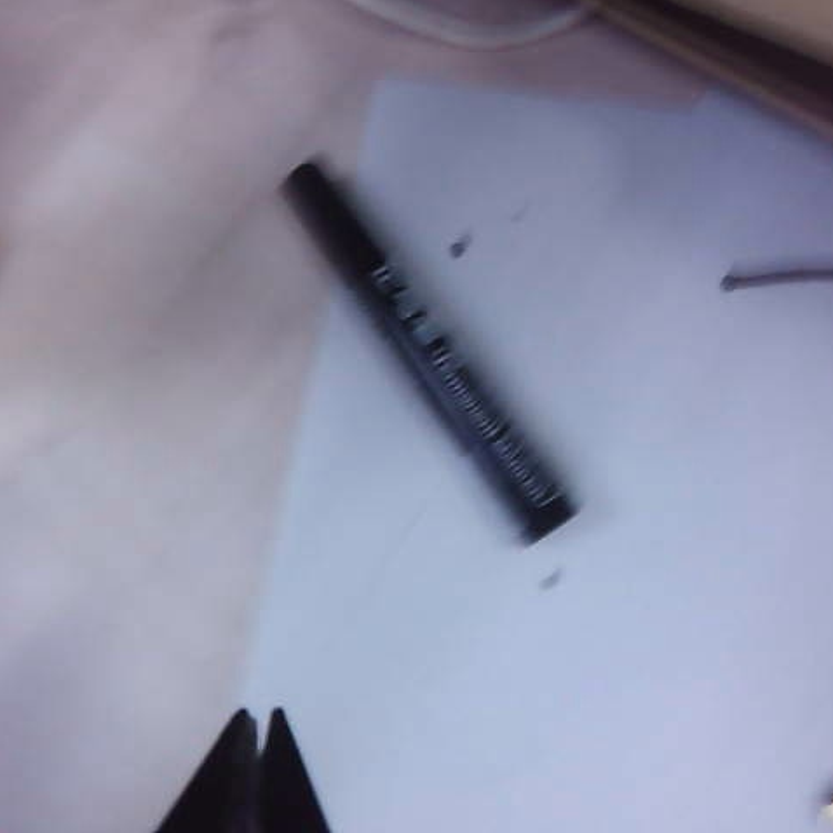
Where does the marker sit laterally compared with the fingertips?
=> Right 1.3 inches
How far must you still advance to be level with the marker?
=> Approximately 5.8 inches
